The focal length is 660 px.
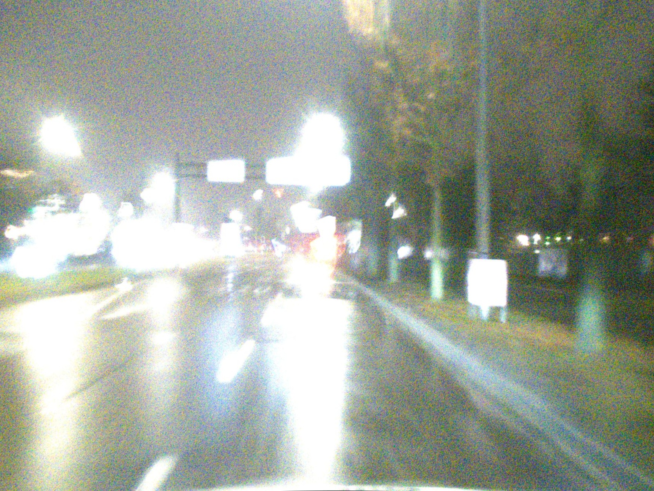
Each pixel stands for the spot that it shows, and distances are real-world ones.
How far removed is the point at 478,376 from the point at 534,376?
977 millimetres

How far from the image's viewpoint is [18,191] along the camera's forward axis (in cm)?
4850

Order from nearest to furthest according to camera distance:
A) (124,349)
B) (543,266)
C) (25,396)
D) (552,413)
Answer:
(552,413) < (25,396) < (124,349) < (543,266)

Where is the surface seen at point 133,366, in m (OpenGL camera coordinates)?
(-2.45, -1.46, -8.39)

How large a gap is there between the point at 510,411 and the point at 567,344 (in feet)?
12.6

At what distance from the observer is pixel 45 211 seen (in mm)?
58683

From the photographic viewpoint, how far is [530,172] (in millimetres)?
41076

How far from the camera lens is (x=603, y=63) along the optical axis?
837 centimetres

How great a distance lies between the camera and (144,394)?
22.9ft

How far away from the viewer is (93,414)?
6.15 metres

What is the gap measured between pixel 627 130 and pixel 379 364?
410cm

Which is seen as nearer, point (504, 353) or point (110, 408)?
point (110, 408)

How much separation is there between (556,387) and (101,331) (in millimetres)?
8074

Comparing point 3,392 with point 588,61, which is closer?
point 3,392

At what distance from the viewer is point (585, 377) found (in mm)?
7178

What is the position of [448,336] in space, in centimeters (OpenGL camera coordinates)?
(196, -140, -1066)

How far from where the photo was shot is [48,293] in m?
17.8

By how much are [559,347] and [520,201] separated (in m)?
32.6

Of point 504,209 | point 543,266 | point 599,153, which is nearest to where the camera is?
point 599,153

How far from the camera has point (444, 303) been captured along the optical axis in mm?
17512

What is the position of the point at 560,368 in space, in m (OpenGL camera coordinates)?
(2.70, -1.36, -7.63)

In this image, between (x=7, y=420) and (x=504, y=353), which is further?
(x=504, y=353)

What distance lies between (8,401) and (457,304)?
41.8 ft
